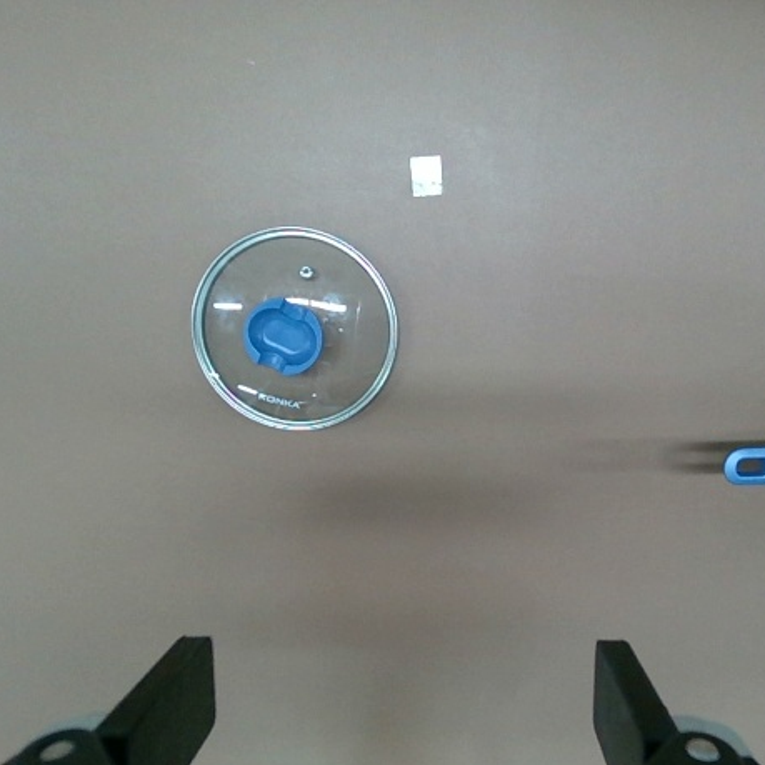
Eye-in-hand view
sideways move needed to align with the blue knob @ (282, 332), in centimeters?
left: 11.9

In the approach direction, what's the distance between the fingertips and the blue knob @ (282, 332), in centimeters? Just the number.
34.6

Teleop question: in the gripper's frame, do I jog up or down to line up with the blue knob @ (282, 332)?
up

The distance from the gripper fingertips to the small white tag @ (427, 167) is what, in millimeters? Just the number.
439

